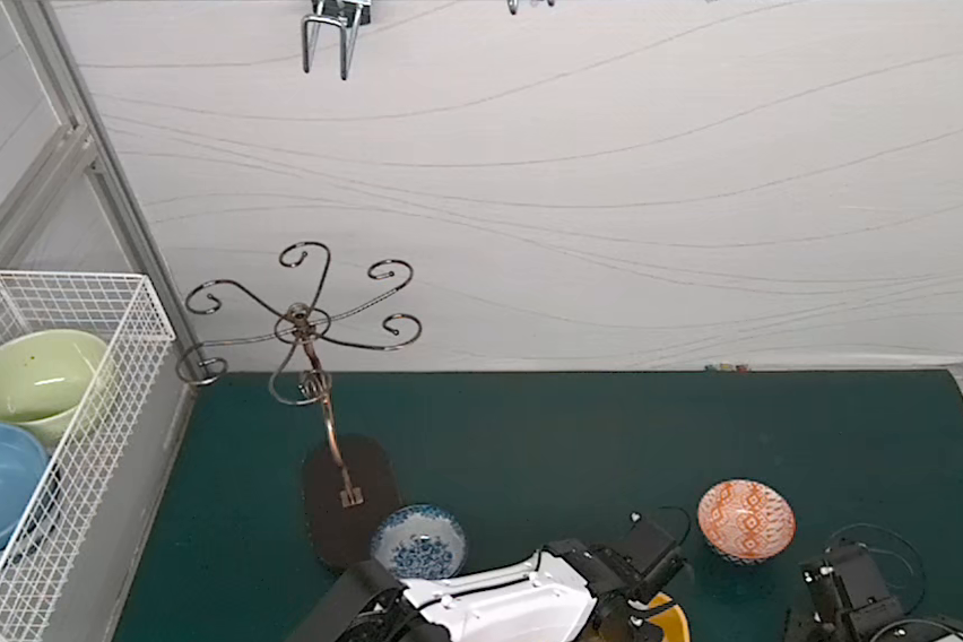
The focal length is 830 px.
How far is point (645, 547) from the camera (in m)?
0.765
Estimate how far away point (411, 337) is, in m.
0.802
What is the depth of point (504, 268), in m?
1.125
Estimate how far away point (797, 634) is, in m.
0.841
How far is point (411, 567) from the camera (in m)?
1.012
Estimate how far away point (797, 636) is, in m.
0.841
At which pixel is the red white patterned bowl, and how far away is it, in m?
(746, 519), 1.059 m
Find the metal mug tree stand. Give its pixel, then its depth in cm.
(305, 328), 83.9 cm
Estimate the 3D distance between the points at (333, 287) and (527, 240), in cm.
32.0
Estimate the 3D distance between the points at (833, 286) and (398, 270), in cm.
63.3
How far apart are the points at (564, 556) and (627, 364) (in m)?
0.615
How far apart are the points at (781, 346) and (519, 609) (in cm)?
77.6
